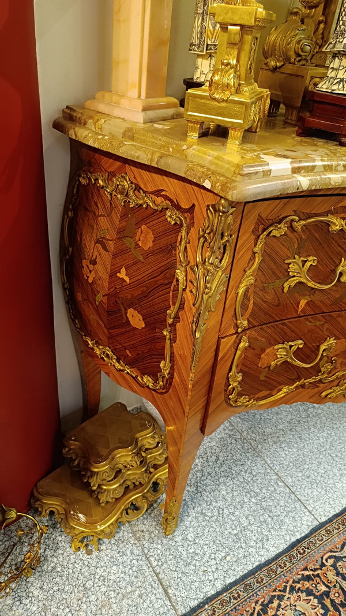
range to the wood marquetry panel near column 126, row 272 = 1.526 meters
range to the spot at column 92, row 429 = 1.989 meters
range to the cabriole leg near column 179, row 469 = 1.647 meters
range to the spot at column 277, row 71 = 1.683 meters
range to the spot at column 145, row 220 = 1.440 meters
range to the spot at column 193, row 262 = 1.374 meters
